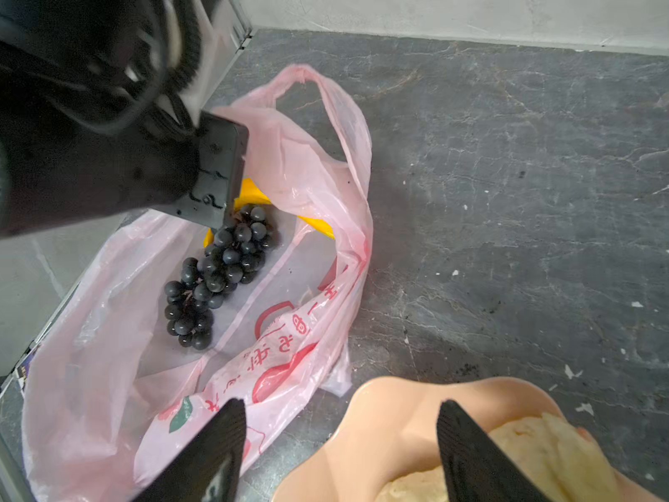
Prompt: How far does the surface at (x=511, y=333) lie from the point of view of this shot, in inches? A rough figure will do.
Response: Looks like 9 in.

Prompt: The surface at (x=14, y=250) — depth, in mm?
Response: About 433 mm from the camera.

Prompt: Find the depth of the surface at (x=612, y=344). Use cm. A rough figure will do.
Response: Roughly 22 cm.

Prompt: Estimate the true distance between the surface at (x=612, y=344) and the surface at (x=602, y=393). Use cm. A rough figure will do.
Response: ~4 cm

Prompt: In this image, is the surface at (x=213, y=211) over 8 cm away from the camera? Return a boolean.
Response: true

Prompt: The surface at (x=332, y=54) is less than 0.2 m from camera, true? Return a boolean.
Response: false

